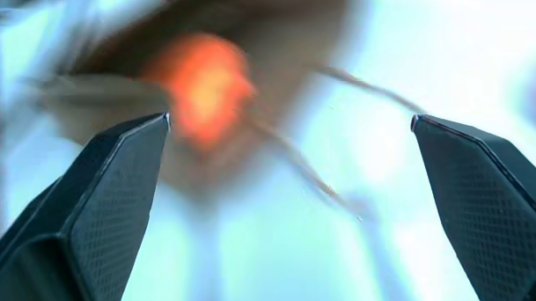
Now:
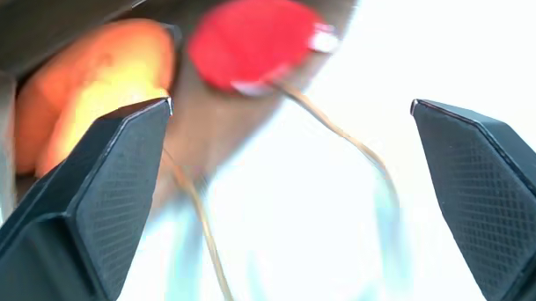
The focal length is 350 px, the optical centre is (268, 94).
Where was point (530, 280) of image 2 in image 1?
on the gripper
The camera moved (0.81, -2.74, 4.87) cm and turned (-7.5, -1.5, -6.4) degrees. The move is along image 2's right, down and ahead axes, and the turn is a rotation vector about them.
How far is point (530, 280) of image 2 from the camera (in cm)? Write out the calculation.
In image 1: it moves with the camera, so can't triangulate
Depth: about 6.1 cm
